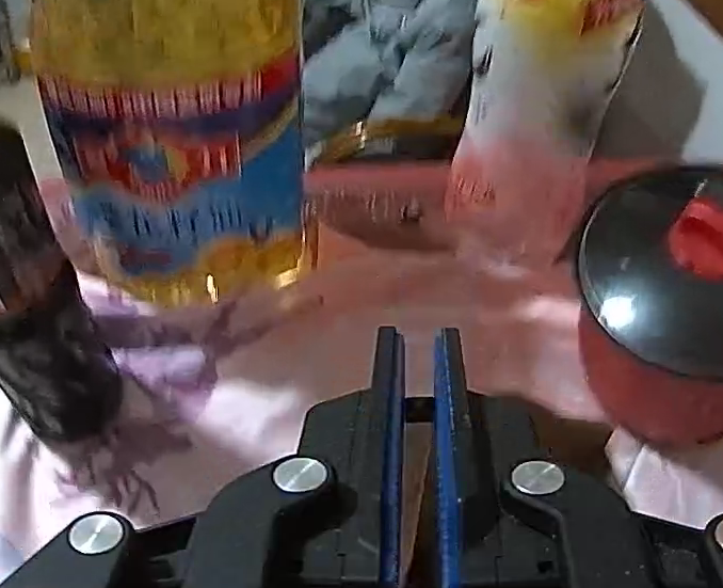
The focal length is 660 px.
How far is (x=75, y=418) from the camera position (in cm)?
39.9

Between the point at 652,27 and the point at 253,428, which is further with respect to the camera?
the point at 652,27

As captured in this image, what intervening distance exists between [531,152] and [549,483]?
36.1cm

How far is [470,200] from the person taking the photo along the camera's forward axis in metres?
0.467

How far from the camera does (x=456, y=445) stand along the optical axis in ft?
0.301

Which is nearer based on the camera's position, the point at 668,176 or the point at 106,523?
the point at 106,523

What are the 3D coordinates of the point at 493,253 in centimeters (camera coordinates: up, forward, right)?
(3.0, 49.1, 10.0)

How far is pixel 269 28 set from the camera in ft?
1.063

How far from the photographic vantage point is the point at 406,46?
89.7cm

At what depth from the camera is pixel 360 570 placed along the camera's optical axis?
0.074 meters

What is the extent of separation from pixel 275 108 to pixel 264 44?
41 mm

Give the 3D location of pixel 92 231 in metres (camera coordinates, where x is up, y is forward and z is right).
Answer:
(0.036, 0.406, -0.178)

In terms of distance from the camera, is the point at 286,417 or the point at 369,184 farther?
the point at 369,184

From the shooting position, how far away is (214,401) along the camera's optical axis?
43.7 cm

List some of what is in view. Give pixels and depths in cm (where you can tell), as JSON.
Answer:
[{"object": "large oil bottle", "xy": [172, 88], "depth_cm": 31.6}, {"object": "glass lid", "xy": [700, 301]}, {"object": "pink-clothed table", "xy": [225, 461]}, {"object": "dark sauce bottle", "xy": [1, 248], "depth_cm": 28.7}, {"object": "white-and-yellow bottle", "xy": [545, 56], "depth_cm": 35.1}]

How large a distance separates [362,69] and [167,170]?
0.630m

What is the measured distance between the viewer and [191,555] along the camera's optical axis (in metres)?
0.072

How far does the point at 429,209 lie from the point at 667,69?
74.3 cm
